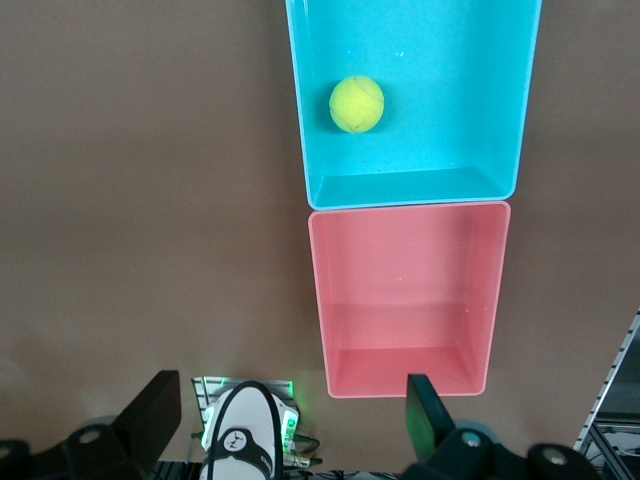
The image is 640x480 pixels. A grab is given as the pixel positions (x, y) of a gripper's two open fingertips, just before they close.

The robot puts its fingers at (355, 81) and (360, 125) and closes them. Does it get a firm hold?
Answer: No

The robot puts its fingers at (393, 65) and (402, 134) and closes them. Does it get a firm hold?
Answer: No

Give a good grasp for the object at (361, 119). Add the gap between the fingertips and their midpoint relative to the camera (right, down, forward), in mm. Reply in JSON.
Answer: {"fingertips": [[351, 64], [359, 140]], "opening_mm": 90, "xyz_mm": [40, -168, 473]}

